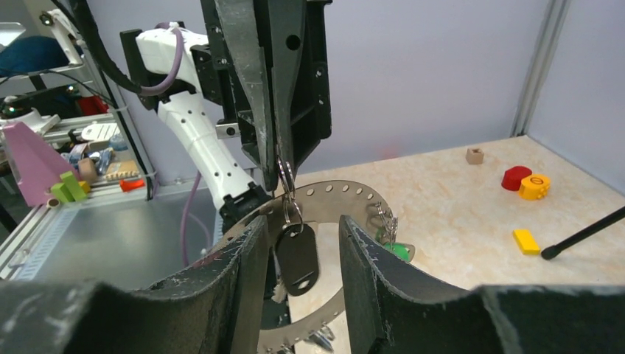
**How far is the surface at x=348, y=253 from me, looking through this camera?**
11.0 cm.

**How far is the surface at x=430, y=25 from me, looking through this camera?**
71.8 cm.

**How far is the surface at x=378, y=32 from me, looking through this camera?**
70.7 cm.

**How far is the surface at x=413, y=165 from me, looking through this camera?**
80.1 cm.

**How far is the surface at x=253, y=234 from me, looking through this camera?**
11.4 cm.

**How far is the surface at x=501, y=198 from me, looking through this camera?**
67.1 cm.

